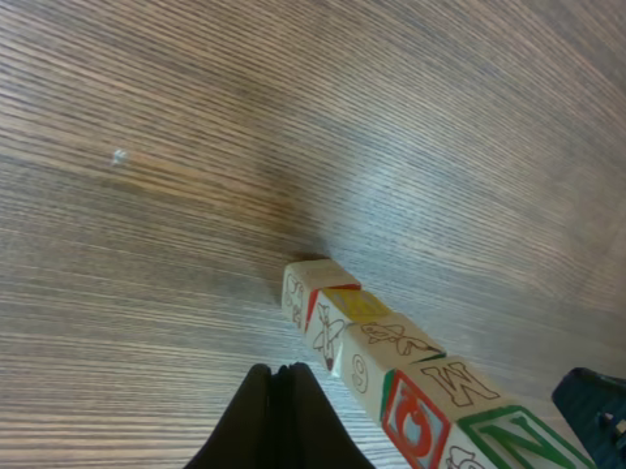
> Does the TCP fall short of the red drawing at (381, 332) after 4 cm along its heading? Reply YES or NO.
YES
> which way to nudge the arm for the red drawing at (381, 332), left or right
right
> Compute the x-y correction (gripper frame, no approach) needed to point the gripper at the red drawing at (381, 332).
4.1 cm right, then 4.1 cm down
